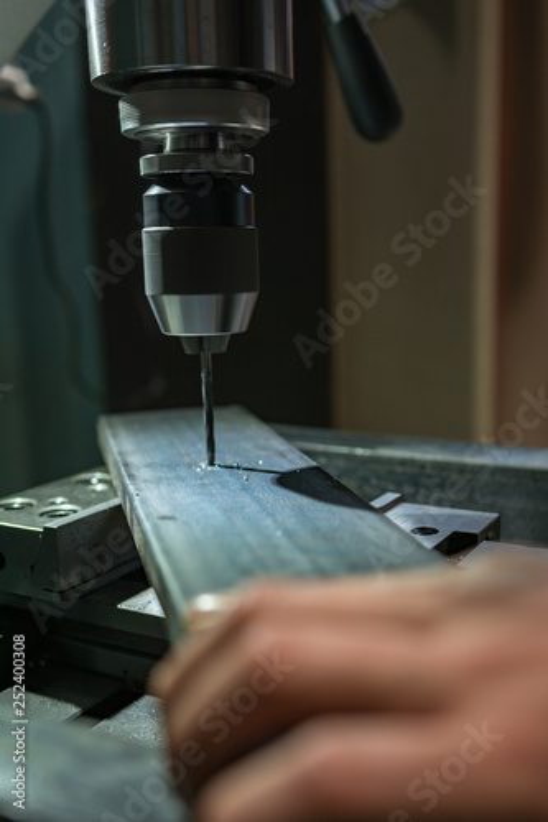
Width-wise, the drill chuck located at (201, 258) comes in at 4.8 centimetres.
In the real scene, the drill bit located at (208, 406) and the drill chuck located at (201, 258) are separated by 9.3 centimetres, point to point.
